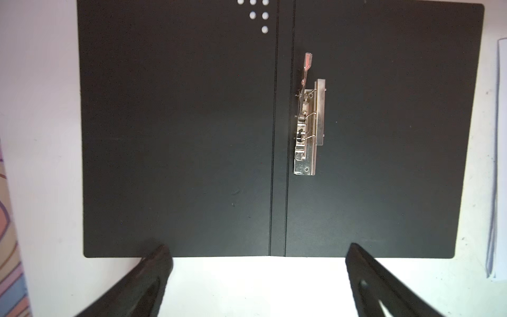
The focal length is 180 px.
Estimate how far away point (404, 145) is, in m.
0.23
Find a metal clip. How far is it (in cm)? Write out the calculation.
Position in the image: (310, 97)
Opposite edges: (298, 113), (324, 114)
Apparent size = √((324 − 298)² + (114 − 113)²) = 26 px
Actual size ≈ 3.4 cm
Distance from the camera = focal length × actual size / apparent size = 180 × 3.4 / 26 = 23.5 cm
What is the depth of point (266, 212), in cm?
23.3
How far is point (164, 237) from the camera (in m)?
0.23
